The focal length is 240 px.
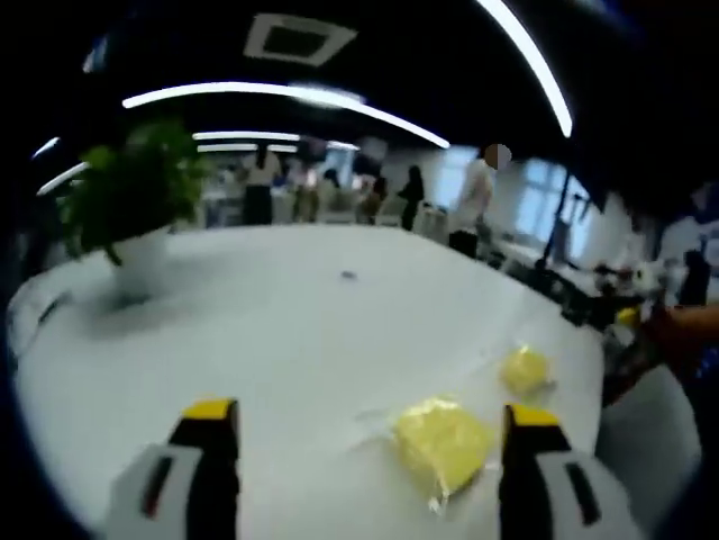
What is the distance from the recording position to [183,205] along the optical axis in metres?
0.31

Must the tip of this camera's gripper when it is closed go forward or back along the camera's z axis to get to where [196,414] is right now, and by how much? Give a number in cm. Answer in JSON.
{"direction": "back", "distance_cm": 5.2}

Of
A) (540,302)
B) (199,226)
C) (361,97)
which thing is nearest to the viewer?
(540,302)

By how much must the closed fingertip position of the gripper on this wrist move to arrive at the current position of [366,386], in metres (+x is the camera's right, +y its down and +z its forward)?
(-0.002, 0.058, 0.135)

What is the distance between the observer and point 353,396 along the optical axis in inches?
9.55

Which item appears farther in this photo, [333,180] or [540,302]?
[333,180]

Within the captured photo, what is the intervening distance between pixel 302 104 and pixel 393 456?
5420mm

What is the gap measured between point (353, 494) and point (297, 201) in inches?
135.61

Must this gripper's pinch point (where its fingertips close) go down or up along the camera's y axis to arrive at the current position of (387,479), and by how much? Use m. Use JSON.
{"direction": "down", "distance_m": 0.112}

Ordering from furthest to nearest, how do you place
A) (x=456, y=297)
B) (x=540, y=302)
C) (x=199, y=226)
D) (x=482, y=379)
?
1. (x=199, y=226)
2. (x=540, y=302)
3. (x=456, y=297)
4. (x=482, y=379)

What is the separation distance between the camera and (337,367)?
0.28 meters

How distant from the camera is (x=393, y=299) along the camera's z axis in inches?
18.77

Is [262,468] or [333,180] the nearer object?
[262,468]

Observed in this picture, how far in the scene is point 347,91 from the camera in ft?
9.72

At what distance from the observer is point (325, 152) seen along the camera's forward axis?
9.708 feet

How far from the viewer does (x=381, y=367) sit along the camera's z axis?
0.964ft

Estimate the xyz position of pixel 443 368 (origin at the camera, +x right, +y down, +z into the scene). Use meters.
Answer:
(0.102, 0.106, 0.309)

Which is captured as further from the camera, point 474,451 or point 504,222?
point 504,222

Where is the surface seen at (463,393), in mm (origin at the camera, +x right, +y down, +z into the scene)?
(120, 129, 269)

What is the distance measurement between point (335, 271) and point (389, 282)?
0.13m

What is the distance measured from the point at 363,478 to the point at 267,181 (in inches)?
107.51

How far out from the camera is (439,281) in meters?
0.63

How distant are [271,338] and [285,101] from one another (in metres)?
5.17

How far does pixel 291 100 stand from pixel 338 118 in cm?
122.5

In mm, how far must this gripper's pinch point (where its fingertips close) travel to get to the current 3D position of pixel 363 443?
113

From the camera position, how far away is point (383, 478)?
15.8 centimetres

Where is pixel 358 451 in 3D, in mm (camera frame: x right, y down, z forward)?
(-11, 146, 182)
